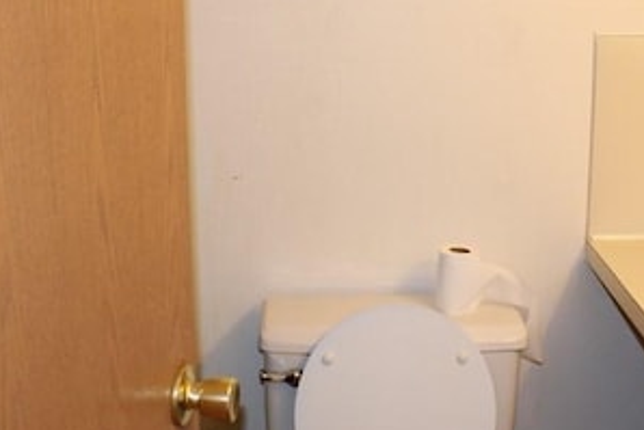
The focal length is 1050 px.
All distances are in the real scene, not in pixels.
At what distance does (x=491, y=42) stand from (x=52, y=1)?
1.33m

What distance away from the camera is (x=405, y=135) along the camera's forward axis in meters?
1.97

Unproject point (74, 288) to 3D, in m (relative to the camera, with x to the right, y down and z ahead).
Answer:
(-0.18, 0.05, 0.77)

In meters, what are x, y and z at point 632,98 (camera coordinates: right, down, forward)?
(0.59, -0.22, 1.95)

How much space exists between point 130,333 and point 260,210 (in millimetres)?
1109

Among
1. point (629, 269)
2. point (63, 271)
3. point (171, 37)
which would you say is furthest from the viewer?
point (629, 269)

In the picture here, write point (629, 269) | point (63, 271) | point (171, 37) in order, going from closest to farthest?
point (63, 271)
point (171, 37)
point (629, 269)

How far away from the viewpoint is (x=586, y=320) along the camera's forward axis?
2099 millimetres

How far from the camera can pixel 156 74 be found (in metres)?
0.94

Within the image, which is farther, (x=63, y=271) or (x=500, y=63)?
(x=500, y=63)

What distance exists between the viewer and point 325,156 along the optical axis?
1.97 m

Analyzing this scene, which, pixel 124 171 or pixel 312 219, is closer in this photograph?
pixel 124 171

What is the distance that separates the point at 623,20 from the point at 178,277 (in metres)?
1.19

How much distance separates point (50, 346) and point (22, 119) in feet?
0.54

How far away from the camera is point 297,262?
2038 mm

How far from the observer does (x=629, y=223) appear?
2.03 meters

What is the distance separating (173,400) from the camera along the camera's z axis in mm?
1032

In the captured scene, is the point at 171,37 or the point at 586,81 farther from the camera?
the point at 586,81

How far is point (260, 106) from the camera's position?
194 cm

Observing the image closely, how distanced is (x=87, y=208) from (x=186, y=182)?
30 centimetres

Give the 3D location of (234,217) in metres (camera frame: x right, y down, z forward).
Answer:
(-0.17, 0.00, 2.01)

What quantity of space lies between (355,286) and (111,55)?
1.29m

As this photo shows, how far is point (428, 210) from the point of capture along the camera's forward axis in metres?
2.02
